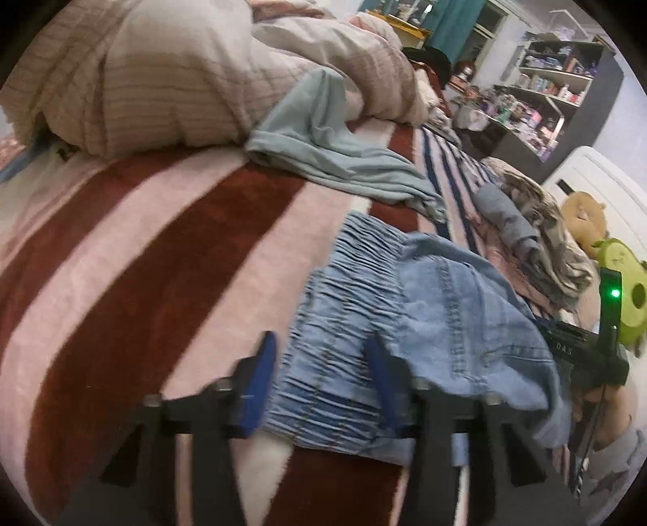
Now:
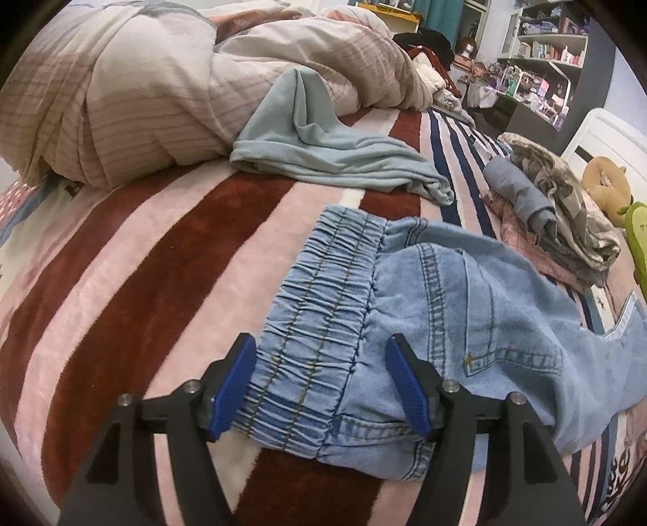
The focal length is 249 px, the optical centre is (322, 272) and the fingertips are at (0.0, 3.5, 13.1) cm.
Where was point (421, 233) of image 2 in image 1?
[429, 247]
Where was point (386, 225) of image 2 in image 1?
[403, 236]
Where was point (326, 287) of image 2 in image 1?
[363, 289]
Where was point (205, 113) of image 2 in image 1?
[233, 95]
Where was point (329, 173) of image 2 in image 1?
[339, 178]
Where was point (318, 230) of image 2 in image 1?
[346, 232]
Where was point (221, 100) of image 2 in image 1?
[251, 86]
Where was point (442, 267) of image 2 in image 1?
[455, 277]
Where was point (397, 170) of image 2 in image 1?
[402, 185]
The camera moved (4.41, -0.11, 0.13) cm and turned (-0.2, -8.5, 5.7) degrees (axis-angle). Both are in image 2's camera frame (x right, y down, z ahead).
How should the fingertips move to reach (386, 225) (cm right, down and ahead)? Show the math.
Match in image 1: (403, 236)
Lens distortion: small
Without the rotation = (403, 236) rotated by (0.2, 8.5, -5.7) degrees = (442, 223)
Disparity in x = 442 − 386 = 56 px
Pixels from centre = 442 − 322 = 120 px
Depth = (focal length × move right − pixels from centre × move ahead) ÷ disparity = (249 × 4.41 − 120 × 0.13) ÷ 56 = (1098.09 − 15.6) ÷ 56 = 1082.49 ÷ 56 = 19.3 cm
Right of the camera ≈ 5.2 cm
Down from the camera ≈ -3.8 cm
Offset = (right, down, depth) − fingertips = (5.2, -3.8, 19.3) − (0.0, 3.5, 13.1) = (5.2, -7.3, 6.2) cm
Would the fingertips close on that exact spot? no
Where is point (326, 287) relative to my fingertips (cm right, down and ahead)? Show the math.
Match in image 1: (363, 289)
Lens distortion: small
Without the rotation = (363, 289) rotated by (0.2, 8.5, -5.7) degrees = (404, 283)
Disparity in x = 404 − 326 = 78 px
Pixels from centre = 404 − 322 = 82 px
Depth = (focal length × move right − pixels from centre × move ahead) ÷ disparity = (249 × 4.41 − 82 × 0.13) ÷ 78 = (1098.09 − 10.66) ÷ 78 = 1087.43 ÷ 78 = 13.9 cm
Right of the camera = (x − centre x) × depth ÷ focal length = (326 − 322) × 13.9 ÷ 249 = 0.2 cm
Down from the camera = (y − centre y) × depth ÷ focal length = (287 − 272) × 13.9 ÷ 249 = 0.8 cm
Offset = (right, down, depth) − fingertips = (0.2, 0.8, 13.9) − (0.0, 3.5, 13.1) = (0.2, -2.7, 0.8) cm
Would the fingertips close on that exact spot? no
